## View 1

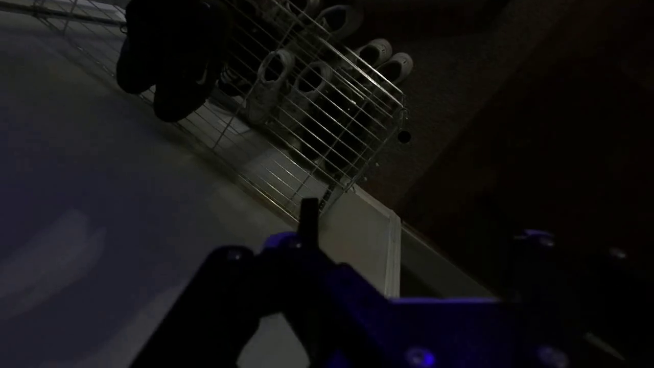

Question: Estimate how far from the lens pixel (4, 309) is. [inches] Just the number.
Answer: 8.1

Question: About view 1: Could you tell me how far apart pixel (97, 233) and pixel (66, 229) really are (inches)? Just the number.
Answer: 0.8

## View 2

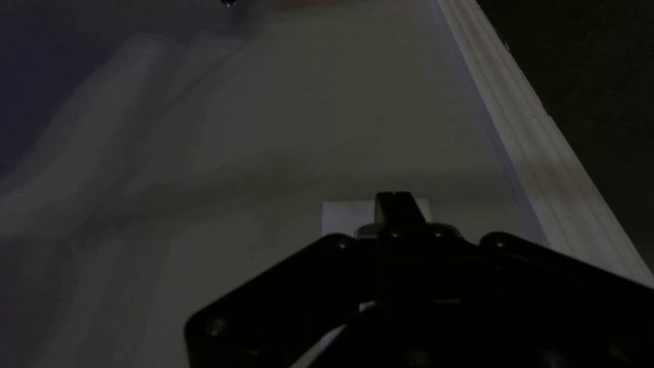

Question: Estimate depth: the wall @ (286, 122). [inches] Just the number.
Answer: 14.2

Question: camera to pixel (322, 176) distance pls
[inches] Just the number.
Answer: 12.3

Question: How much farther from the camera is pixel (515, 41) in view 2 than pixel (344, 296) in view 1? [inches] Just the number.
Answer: 62.6

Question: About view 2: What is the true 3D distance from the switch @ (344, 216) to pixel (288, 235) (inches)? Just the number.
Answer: 1.7

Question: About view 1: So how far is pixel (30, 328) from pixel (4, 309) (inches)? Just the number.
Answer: 0.7

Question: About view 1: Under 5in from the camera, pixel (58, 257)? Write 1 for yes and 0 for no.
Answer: 0

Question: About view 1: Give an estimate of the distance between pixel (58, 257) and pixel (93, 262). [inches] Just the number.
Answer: 0.8

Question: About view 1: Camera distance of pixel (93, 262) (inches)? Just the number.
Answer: 10.2

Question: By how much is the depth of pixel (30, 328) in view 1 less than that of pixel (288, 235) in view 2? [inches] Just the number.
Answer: 2.7

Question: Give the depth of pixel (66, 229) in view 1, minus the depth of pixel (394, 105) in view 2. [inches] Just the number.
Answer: -4.2

